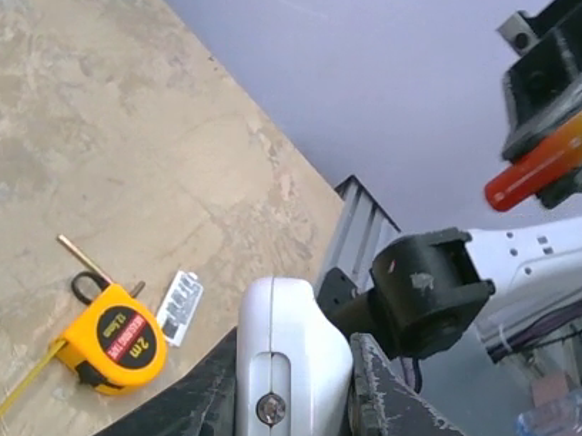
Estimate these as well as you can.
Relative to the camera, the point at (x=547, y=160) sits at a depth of 15 centimetres.
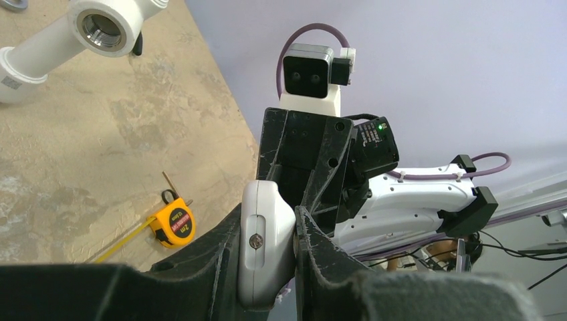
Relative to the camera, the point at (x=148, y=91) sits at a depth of 44 centimetres.
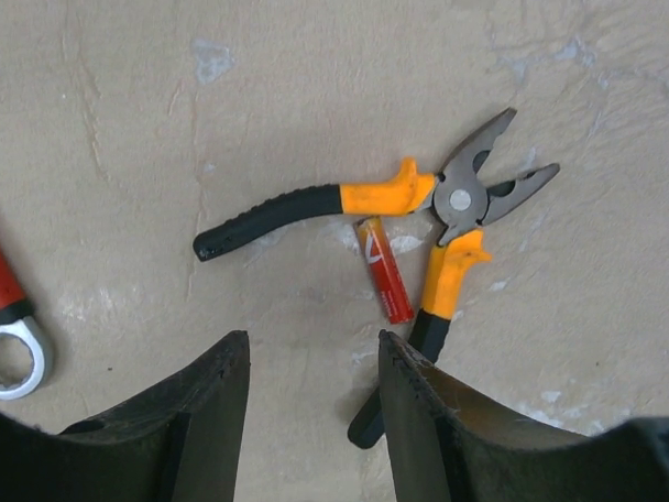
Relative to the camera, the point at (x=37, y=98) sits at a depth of 18 centimetres.
